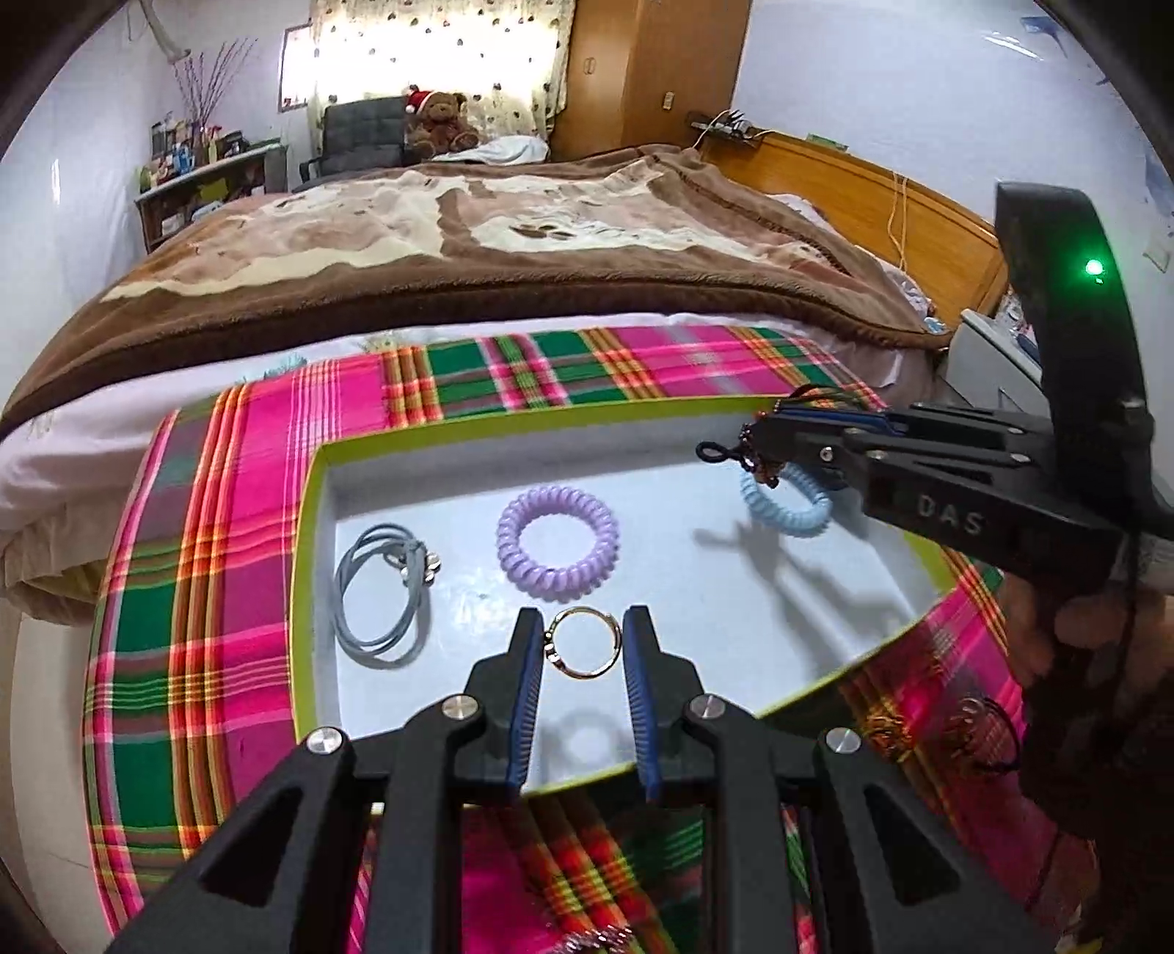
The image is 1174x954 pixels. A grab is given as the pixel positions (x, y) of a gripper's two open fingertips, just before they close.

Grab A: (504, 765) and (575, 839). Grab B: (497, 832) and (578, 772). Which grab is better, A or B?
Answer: A

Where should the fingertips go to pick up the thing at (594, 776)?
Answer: [[559, 752], [583, 823]]

